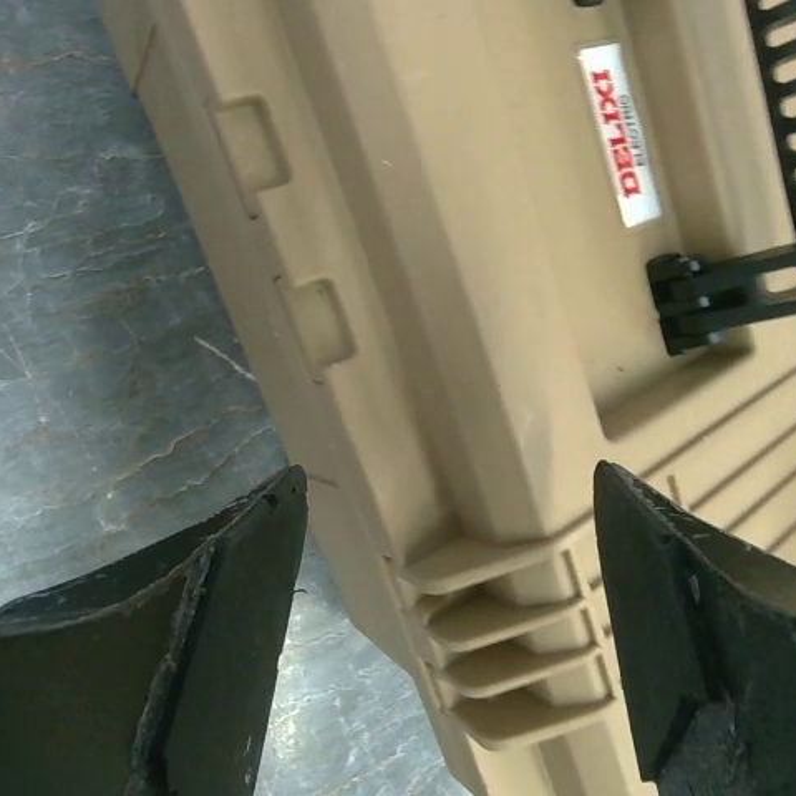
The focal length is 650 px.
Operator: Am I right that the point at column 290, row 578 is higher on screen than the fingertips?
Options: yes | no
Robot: no
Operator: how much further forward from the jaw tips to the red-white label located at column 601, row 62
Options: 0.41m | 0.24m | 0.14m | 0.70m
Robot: 0.14m
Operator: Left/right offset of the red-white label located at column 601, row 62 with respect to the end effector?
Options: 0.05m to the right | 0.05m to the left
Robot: 0.05m to the right
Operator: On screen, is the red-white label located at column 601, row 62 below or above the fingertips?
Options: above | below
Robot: above
